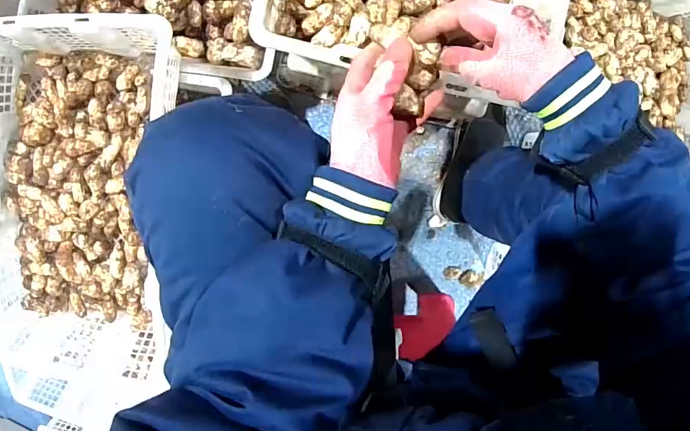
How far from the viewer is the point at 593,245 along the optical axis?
1.047 feet

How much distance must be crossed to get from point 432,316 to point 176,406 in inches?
24.32

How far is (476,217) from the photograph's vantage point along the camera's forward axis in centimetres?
63.6

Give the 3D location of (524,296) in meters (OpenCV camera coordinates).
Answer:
(0.188, 0.089, 0.433)

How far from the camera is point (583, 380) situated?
1.269 ft

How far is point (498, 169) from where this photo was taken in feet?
1.862

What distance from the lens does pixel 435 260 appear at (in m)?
0.854

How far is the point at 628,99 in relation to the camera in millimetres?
264

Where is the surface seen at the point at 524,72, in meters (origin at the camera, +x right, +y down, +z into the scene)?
(0.128, -0.103, 0.286)

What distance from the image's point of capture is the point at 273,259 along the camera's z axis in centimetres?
29.6

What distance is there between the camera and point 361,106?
1.095 feet

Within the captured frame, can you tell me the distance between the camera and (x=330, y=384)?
29.5 centimetres

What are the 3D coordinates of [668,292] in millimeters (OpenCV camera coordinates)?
(247, 67, 269)
